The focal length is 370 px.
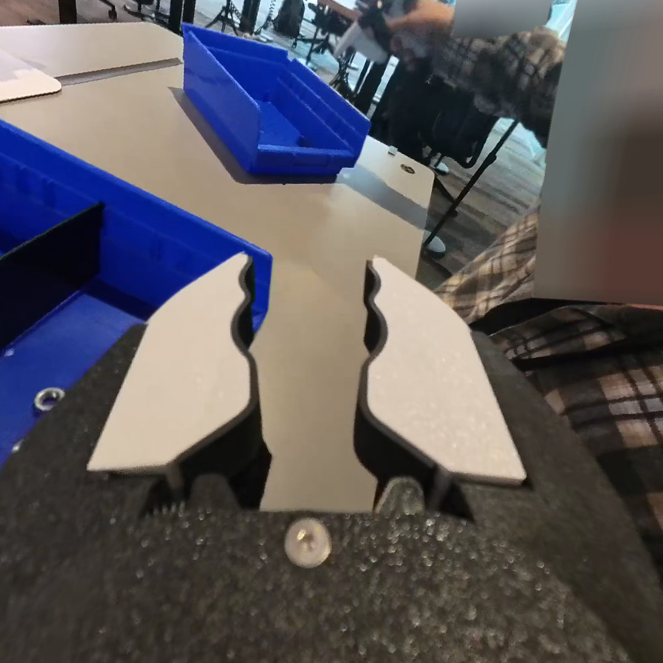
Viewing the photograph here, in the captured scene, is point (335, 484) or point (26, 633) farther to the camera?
point (335, 484)

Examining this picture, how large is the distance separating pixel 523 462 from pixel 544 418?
13 mm

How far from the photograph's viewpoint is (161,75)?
1.998 feet

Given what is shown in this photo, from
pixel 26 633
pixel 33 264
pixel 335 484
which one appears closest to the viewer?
pixel 26 633

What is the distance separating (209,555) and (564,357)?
1.029 feet

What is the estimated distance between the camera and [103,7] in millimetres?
2568

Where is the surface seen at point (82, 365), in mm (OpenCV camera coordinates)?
(-185, 22, 269)

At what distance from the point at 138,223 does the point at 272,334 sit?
15.4 centimetres

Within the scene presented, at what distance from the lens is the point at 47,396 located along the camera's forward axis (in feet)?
0.797

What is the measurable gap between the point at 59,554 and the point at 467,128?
2478 millimetres

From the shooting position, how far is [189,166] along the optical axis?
0.475 meters

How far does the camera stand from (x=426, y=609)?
0.049 m

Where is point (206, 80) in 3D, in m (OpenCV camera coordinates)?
(-0.195, -0.393, 0.521)

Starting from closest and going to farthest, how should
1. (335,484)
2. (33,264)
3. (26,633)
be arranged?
(26,633), (33,264), (335,484)

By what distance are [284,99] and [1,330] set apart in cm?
65.6

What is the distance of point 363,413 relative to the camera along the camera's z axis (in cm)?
7.5

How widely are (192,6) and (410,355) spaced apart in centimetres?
393.0

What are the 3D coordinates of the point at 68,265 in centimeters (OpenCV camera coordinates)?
(-20.2, -5.3, 26.8)

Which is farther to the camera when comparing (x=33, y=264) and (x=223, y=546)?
(x=33, y=264)

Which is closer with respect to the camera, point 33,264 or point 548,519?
point 548,519

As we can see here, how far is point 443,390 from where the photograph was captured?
80 mm

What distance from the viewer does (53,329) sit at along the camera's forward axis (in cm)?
27.4

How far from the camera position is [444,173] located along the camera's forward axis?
3063 mm
